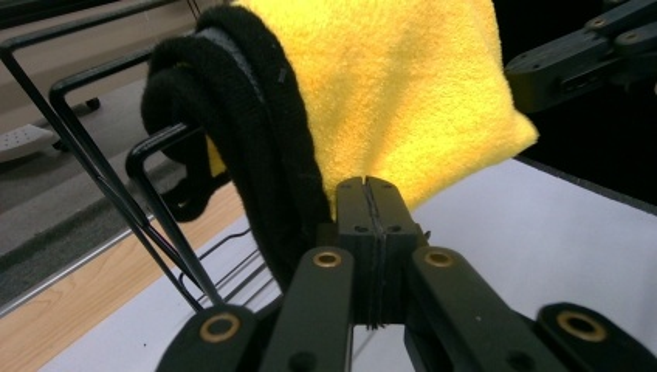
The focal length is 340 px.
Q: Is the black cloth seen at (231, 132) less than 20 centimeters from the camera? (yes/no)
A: yes
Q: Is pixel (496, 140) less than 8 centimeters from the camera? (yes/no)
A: no
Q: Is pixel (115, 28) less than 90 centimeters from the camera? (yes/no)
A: no
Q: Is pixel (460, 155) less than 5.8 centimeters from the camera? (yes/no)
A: no
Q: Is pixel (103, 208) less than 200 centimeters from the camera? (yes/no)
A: yes
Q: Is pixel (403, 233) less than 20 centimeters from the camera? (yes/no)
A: yes
